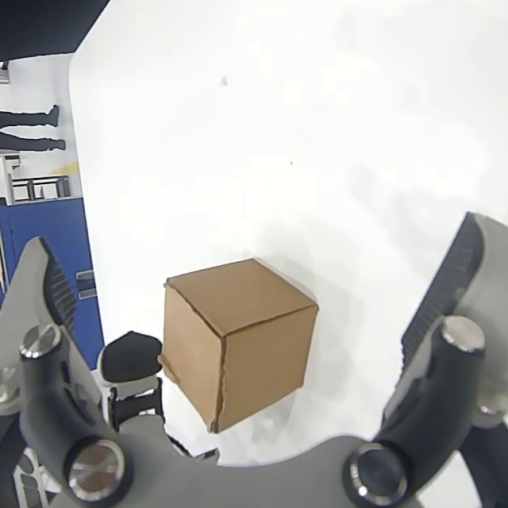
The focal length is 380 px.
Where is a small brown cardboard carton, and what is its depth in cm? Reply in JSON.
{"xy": [237, 324], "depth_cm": 23.4}
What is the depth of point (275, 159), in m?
0.280
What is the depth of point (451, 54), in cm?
17.9
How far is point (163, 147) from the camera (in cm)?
41.8
